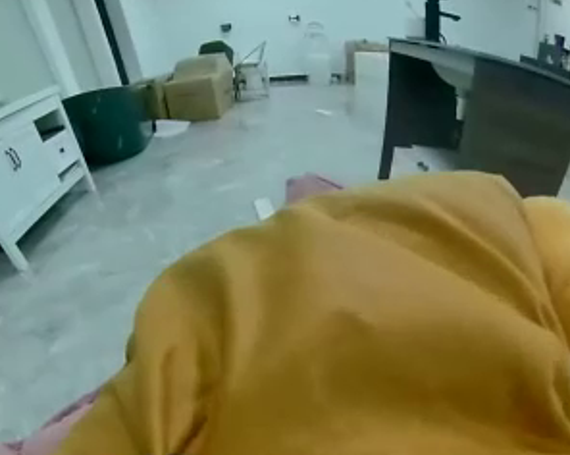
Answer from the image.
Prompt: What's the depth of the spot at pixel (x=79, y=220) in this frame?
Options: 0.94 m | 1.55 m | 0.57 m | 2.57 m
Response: 1.55 m

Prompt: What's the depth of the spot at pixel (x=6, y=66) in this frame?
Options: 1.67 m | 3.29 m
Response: 1.67 m

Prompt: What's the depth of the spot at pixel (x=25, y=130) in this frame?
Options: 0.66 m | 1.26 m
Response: 1.26 m

